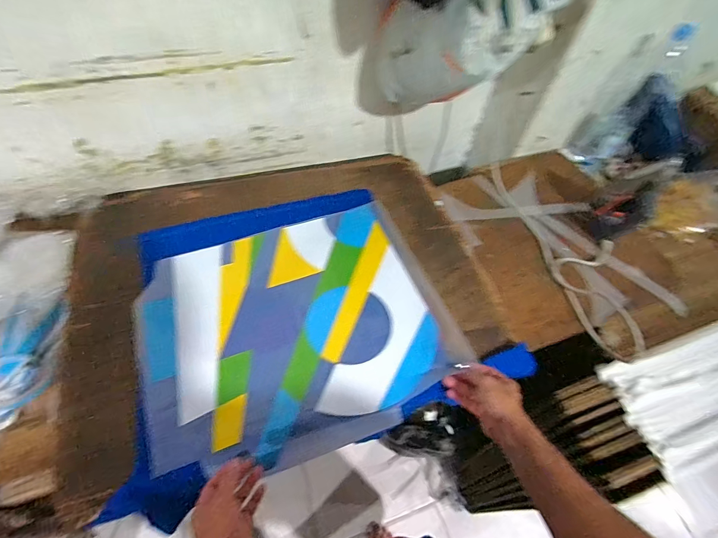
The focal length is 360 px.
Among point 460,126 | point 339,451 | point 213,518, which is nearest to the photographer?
point 213,518

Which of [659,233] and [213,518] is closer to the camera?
[213,518]

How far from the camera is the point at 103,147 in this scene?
0.794 m

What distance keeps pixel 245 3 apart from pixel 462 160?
77.2cm

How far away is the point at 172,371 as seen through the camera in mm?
606

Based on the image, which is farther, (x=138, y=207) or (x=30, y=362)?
(x=138, y=207)

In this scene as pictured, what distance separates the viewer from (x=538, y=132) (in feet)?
3.286

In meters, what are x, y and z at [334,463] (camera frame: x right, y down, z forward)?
(-0.086, 0.693, 1.265)

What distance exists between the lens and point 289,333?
661 mm

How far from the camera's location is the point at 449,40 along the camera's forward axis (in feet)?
1.904

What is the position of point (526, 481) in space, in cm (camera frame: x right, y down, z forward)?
(21.7, 27.7, 46.2)

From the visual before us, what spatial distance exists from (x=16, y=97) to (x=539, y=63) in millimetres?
1082

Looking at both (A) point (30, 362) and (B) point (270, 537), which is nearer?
(A) point (30, 362)

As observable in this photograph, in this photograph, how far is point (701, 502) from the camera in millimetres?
1258

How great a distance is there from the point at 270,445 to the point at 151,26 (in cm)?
76.2

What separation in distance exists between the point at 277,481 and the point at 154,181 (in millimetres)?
1024

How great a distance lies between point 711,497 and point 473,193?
1.418 meters

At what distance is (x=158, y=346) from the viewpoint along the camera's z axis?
0.621 metres

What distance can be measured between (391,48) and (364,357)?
608 millimetres

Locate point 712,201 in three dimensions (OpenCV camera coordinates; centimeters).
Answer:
(85.3, -16.3, 85.8)

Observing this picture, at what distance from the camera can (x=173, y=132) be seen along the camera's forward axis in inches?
32.04

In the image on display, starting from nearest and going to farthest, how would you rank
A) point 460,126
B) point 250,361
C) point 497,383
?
point 497,383 < point 250,361 < point 460,126

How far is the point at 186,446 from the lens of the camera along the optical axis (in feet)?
1.821
